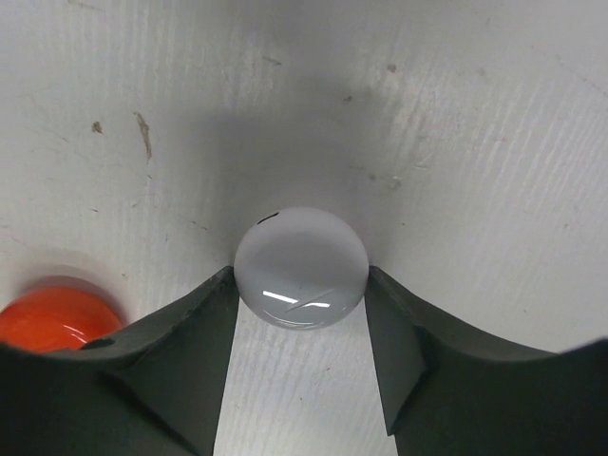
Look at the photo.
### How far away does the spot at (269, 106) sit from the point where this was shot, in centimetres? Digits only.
12

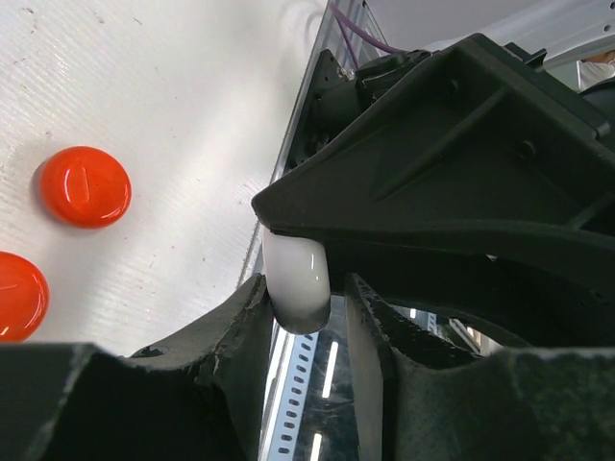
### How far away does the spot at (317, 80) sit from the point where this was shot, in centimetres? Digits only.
46

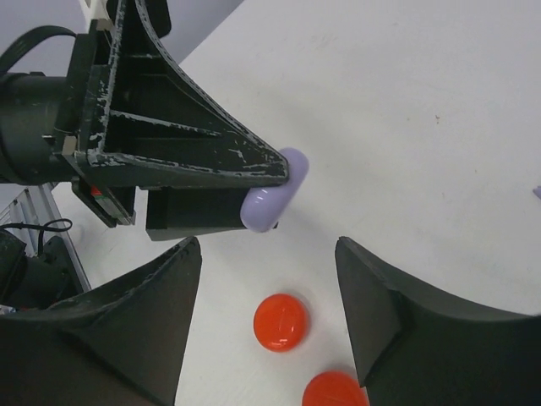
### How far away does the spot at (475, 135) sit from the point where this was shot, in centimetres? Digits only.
31

